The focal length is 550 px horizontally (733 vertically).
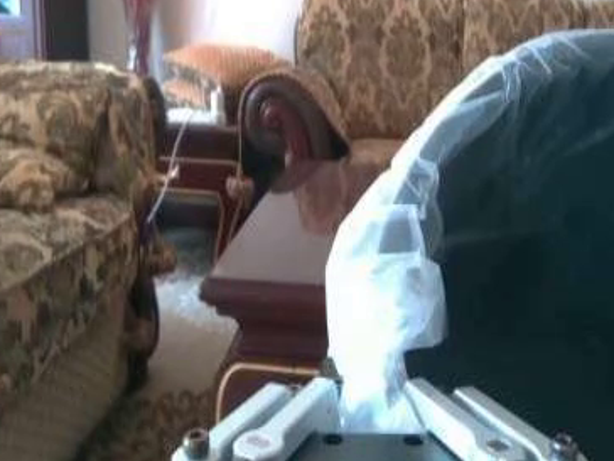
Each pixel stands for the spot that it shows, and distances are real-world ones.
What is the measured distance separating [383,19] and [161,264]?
1430mm

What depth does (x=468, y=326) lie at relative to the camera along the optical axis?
10.29 inches

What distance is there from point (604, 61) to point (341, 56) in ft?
7.627

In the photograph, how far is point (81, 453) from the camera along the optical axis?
1367 mm

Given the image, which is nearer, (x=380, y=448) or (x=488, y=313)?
(x=380, y=448)

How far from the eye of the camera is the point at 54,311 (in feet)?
3.379

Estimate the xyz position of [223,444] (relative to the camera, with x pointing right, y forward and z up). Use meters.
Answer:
(-0.020, 0.138, -0.039)

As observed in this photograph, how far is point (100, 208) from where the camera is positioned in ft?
4.202

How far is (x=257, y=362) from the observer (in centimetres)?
79.8

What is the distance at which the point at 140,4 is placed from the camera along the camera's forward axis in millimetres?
2648

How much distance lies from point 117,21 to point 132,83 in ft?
5.239

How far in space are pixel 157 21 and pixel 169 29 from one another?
0.231 feet

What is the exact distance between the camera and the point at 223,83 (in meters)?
2.260

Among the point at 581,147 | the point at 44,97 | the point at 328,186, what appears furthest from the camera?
the point at 44,97

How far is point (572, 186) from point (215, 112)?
6.440 feet

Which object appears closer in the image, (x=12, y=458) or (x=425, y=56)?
(x=12, y=458)

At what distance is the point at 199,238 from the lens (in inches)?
104.41

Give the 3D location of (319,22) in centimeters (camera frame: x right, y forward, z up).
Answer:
(6.0, 247.7, 72.0)

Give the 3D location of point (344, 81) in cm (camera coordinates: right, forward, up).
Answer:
(17.5, 246.6, 51.3)

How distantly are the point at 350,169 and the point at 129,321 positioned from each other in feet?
2.148

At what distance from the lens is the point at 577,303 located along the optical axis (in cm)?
26.7

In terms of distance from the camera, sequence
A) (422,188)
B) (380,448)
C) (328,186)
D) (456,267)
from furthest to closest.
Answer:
(328,186), (456,267), (422,188), (380,448)
